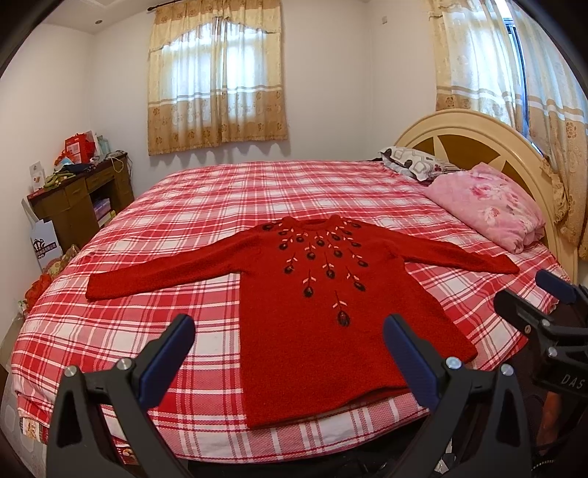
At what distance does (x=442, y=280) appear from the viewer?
1.303 ft

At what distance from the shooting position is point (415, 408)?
0.706 feet

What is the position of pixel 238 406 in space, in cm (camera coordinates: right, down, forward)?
(-6.3, 20.0, 23.5)

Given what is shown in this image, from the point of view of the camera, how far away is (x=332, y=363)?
0.282 metres

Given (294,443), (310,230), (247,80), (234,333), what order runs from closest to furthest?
(294,443) → (234,333) → (310,230) → (247,80)

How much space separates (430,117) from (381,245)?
56.93 inches

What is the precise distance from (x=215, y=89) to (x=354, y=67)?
1.503 m

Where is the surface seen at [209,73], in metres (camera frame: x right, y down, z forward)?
(-0.776, -1.762, 1.627)

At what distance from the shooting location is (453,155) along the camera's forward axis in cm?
108.8

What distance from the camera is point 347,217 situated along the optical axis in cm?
68.1

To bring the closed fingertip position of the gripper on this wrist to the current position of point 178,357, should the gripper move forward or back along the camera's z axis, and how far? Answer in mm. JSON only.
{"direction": "back", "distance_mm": 43}

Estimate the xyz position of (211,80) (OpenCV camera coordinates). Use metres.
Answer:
(-0.746, -1.678, 1.656)

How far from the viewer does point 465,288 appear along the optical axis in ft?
1.182

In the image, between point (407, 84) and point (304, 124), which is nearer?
point (407, 84)

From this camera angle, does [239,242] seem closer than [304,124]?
Yes

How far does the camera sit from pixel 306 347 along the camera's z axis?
11.98 inches

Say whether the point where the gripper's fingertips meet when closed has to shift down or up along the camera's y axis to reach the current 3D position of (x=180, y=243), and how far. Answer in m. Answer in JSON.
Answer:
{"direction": "up", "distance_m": 0.055}

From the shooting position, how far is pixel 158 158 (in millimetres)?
2043

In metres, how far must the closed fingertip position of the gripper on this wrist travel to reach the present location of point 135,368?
0.089

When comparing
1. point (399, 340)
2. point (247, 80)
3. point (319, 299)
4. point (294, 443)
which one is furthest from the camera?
point (247, 80)

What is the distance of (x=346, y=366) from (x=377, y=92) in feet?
8.544

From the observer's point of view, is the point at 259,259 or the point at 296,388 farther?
the point at 259,259

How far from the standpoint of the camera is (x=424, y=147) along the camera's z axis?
1362 millimetres

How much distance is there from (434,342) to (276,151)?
7.615 ft

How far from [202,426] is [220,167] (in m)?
1.423

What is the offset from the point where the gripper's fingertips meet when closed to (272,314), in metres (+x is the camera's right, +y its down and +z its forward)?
(-0.024, 0.069, 0.227)

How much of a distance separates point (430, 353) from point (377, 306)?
0.311m
